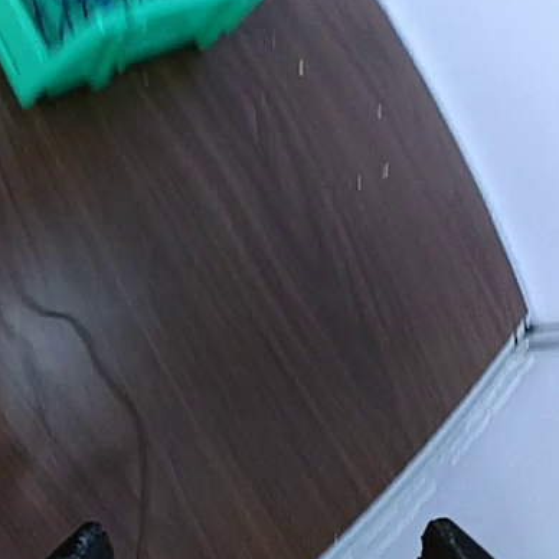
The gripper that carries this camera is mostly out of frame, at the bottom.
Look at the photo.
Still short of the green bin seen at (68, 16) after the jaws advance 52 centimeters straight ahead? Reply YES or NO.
NO
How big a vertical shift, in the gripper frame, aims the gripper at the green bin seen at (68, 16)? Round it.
Up by 15 centimeters
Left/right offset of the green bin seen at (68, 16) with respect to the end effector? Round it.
Left by 13 centimeters
